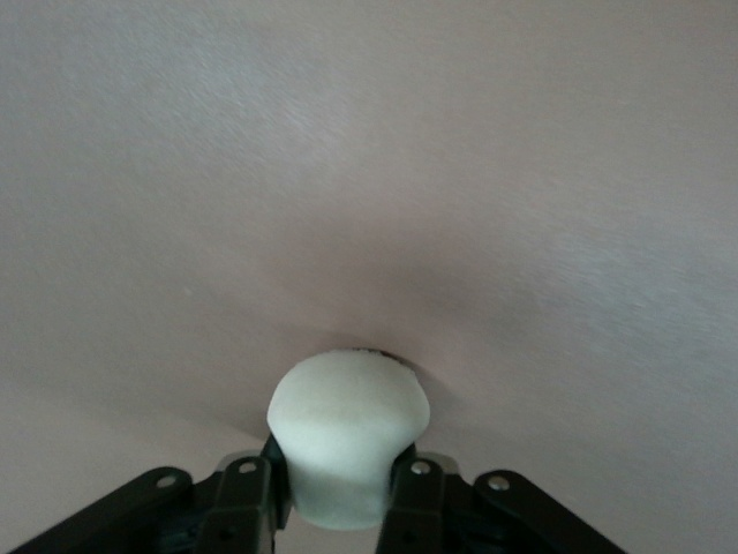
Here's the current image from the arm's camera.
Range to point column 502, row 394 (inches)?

Estimated at 6.2 inches.

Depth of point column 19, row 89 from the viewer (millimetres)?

About 143 millimetres.

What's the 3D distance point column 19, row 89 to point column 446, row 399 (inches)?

My estimate is 6.9 inches.

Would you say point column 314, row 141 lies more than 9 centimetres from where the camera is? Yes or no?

yes

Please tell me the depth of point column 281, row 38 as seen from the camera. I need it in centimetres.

Close to 13.7 centimetres.

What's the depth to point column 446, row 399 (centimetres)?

Estimated at 15.8 centimetres.

